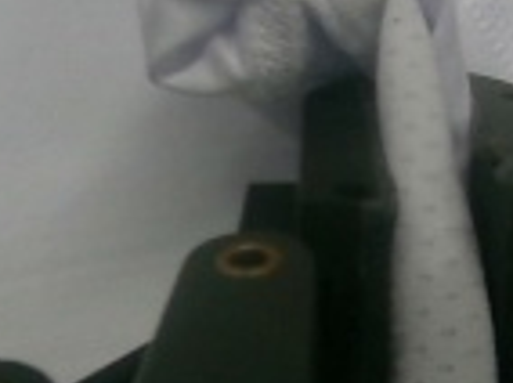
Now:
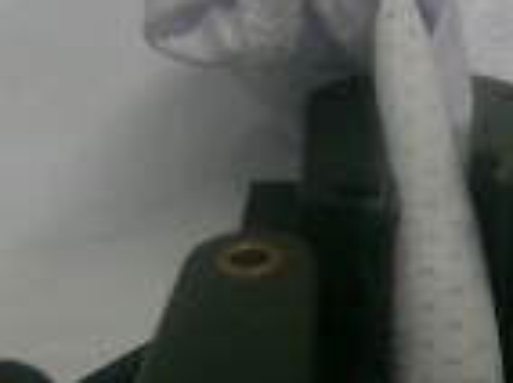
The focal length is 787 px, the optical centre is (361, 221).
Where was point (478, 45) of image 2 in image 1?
[468, 40]
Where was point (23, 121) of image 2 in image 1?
[22, 139]
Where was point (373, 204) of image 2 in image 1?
on the gripper
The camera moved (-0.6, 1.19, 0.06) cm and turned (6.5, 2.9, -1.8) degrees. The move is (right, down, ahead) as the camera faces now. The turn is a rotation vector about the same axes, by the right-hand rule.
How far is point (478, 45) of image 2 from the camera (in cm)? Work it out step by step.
In image 1: (468, 40)
Lens distortion: small
Corrected for the turn = (468, 40) rotated by (-6.5, -2.9, 1.8) degrees = (430, 135)
Shift in y = 135 - 45 = 90 px
Pixels from centre = 135 - 221 = -86 px
Depth = (focal length * move down - pixels from centre * move ahead) / shift = (787 * 1.19 - (-86) * 0.06) / 90 = (936.53 - (-5.16)) / 90 = 941.69 / 90 = 10.5 cm
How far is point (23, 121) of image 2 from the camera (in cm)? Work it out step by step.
In image 1: (22, 139)
Lens distortion: small
Corrected for the turn = (22, 139) rotated by (-6.5, -2.9, 1.8) degrees = (-23, 216)
Shift in y = 216 - 121 = 95 px
Pixels from centre = 216 - 221 = -5 px
Depth = (focal length * move down - pixels from centre * move ahead) / shift = (787 * 1.19 - (-5) * 0.06) / 95 = (936.53 - (-0.3)) / 95 = 936.83 / 95 = 9.9 cm
